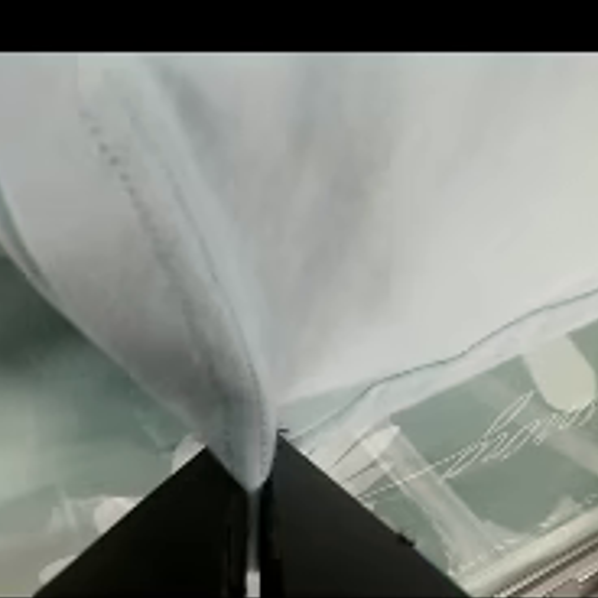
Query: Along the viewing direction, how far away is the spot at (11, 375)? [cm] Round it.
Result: around 13 cm
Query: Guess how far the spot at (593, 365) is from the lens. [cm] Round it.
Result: around 29 cm
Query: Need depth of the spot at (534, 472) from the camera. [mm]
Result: around 336 mm
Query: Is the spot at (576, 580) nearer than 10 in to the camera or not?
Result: no
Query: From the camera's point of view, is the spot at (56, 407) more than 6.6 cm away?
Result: yes
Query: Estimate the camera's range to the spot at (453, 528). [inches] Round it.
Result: around 13 in
